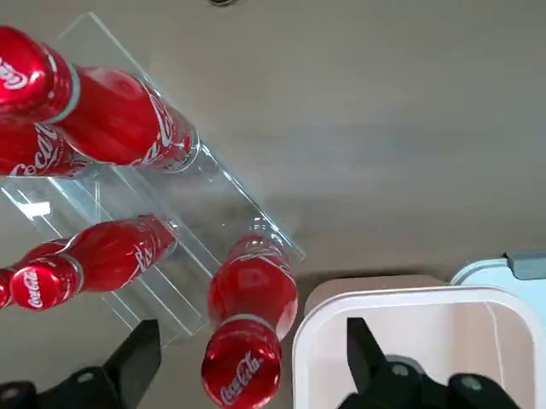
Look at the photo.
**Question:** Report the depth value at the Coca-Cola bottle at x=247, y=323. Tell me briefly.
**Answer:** The depth at the Coca-Cola bottle at x=247, y=323 is 12 centimetres.

